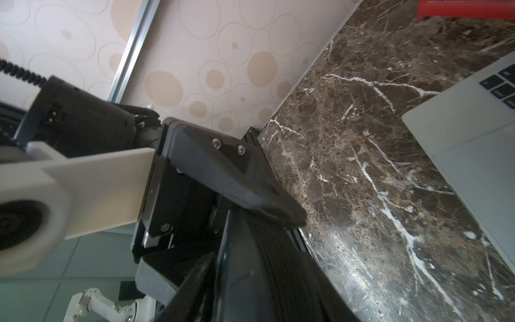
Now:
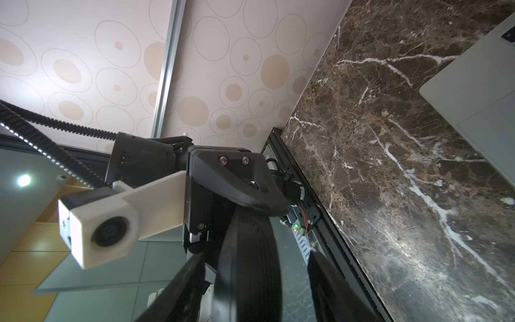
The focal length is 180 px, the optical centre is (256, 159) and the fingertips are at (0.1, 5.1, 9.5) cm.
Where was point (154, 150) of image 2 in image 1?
[107, 114]
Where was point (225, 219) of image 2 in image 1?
[198, 224]
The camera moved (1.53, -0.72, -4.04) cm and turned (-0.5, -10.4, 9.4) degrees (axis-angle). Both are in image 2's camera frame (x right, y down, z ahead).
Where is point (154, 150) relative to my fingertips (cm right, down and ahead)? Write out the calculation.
In image 1: (107, 114)
Lens distortion: small, but non-square pixels can throw off triangulation
Estimated depth: about 20.6 cm
Right of the camera = (x - centre x) * depth / focal length = (154 - 256) * 20.6 / 180 = -11.7 cm
Down from the camera = (y - centre y) * depth / focal length = (150 - 159) * 20.6 / 180 = -1.0 cm
Offset = (right, down, depth) - fingertips = (-11.7, -1.0, 20.6) - (0.1, 5.1, 9.5) = (-11.8, -6.1, 11.1) cm
Between the fingers? no
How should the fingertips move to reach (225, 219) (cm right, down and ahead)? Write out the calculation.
In image 1: (198, 224)
Lens distortion: small, but non-square pixels can throw off triangulation
Estimated depth: about 18.0 cm
Right of the camera: about -3.1 cm
Down from the camera: about 5.5 cm
Offset = (right, down, depth) - fingertips = (-3.1, 5.5, 18.0) - (0.1, 5.1, 9.5) = (-3.2, 0.4, 8.5) cm
Between the fingers? no
